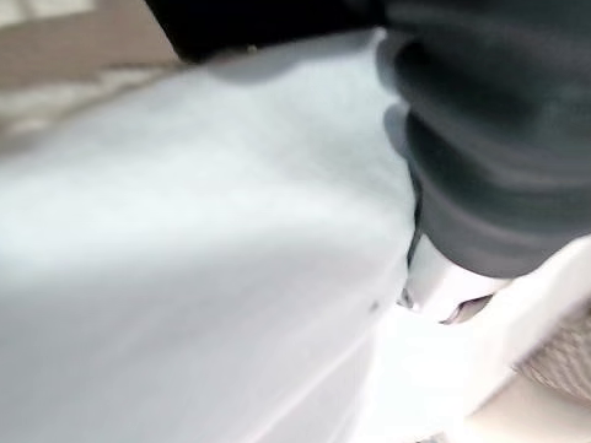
Point <122, 9> lies at roughly 7 inches from the camera.
From the viewpoint of this photo, point <64, 340> is 4 inches away.
In camera coordinates, point <152, 270> has a depth of 4 inches.
In this image, the depth of point <171, 140> is roughly 4 inches.
The distance between the camera and point <184, 242> comes out to 4 inches.
From the look of it, point <122, 269> is 4 inches from the camera.
The distance between the camera and point <26, 374> comes out to 3 inches.
